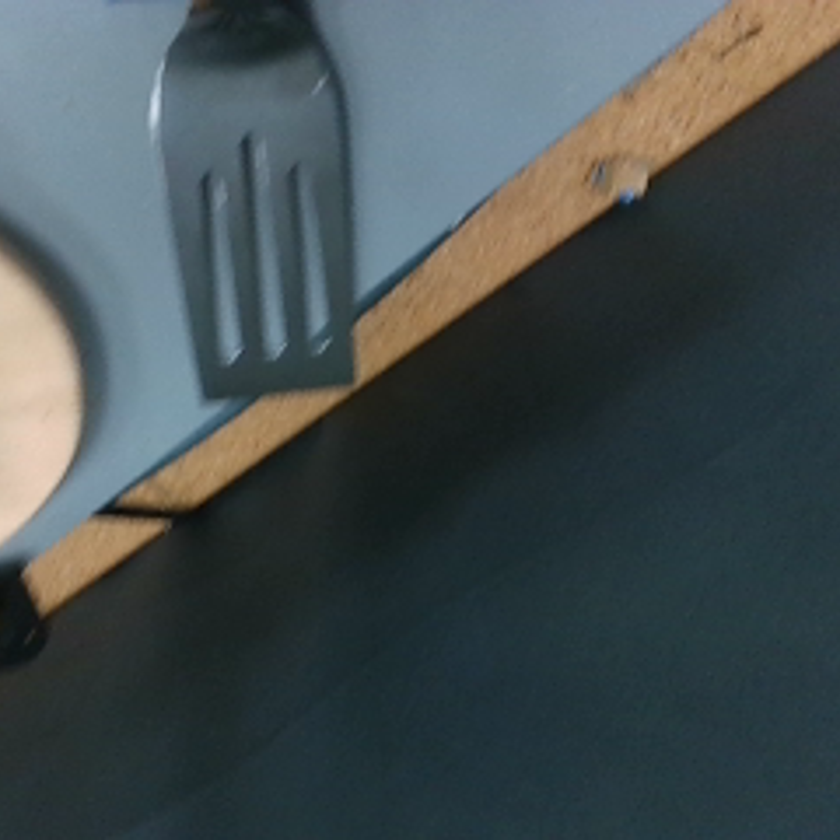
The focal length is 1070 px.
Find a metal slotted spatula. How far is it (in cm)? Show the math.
Position in the image: (246, 110)
Edges: (169, 205), (346, 183)
Span in pixels = √((346 - 169)² + (205 - 183)²) = 178 px
Actual span ≈ 4.2 cm
Distance from the camera = focal length × actual span / span in pixels = 1070 × 4.2 / 178 = 25.2 cm
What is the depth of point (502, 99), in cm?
24.9
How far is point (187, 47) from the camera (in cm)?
23.1
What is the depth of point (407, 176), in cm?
25.7
